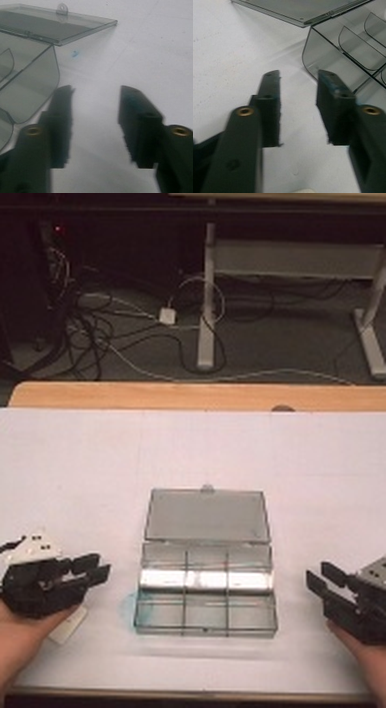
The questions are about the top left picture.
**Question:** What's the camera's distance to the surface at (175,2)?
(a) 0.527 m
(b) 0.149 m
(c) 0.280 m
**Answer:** c

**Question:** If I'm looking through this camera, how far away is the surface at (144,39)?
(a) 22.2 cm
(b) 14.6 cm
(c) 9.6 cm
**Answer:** a

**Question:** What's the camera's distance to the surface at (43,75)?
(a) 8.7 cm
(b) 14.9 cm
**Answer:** b

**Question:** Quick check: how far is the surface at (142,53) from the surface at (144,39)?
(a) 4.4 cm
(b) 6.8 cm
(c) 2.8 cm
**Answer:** c

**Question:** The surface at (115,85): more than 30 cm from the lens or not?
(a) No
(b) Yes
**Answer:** a

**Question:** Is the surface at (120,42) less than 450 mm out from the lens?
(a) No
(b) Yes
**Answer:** b

